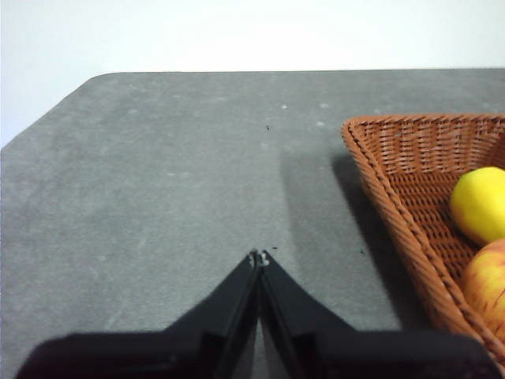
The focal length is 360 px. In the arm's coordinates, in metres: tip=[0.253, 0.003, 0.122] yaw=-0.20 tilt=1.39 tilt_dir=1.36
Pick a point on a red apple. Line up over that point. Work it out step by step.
Red apple: pixel (491, 284)
Spot straight below the gripper: below the image
Error right in the image ≈ 0.120 m
Error up in the image ≈ 0.032 m
Image right, in the arm's axes = (cos(yaw), sin(yaw)) = (cos(-0.20), sin(-0.20)) = (0.980, -0.199)
Image up, in the arm's axes = (-sin(yaw), cos(yaw)) = (0.199, 0.980)
Move = error right * image right + error up * image up = 0.120 * (0.980, -0.199) + 0.032 * (0.199, 0.980) = (0.124, 0.007) m
Goal = tip + move = (0.253, 0.003) + (0.124, 0.007) = (0.377, 0.010) m
Length of the move = sqrt(0.124^2 + 0.007^2) = 0.124 m
Lined up to begin with (within 0.02 m)? 0.124 >= 0.02, so no
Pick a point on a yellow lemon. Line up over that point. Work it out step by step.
Yellow lemon: pixel (480, 203)
Spot straight below the gripper: below the image
Error right in the image ≈ 0.166 m
Error up in the image ≈ 0.123 m
Image right, in the arm's axes = (cos(yaw), sin(yaw)) = (cos(-0.20), sin(-0.20)) = (0.980, -0.199)
Image up, in the arm's axes = (-sin(yaw), cos(yaw)) = (0.199, 0.980)
Move = error right * image right + error up * image up = 0.166 * (0.980, -0.199) + 0.123 * (0.199, 0.980) = (0.187, 0.088) m
Goal = tip + move = (0.253, 0.003) + (0.187, 0.088) = (0.440, 0.091) m
Length of the move = sqrt(0.187^2 + 0.088^2) = 0.207 m
Lined up to begin with (within 0.02 m)? 0.207 >= 0.02, so no
